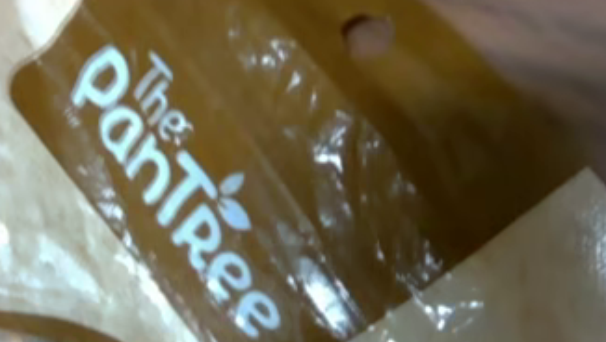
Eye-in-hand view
camera proximity the spot at pixel (x=536, y=337) vs the spot at pixel (x=21, y=32) ... spot at pixel (x=536, y=337)
lens-to-spot at pixel (x=292, y=313) distance (millimeters) ... 97
the spot at pixel (x=166, y=129) depth estimate (millimeters) ... 107
sensor-to-spot at pixel (x=197, y=249) distance (millimeters) ... 102
sensor-to-spot at pixel (x=430, y=212) distance (millimeters) ... 94
Distance (the spot at pixel (x=543, y=51), the spot at pixel (x=536, y=337)) (millimeters) ... 41
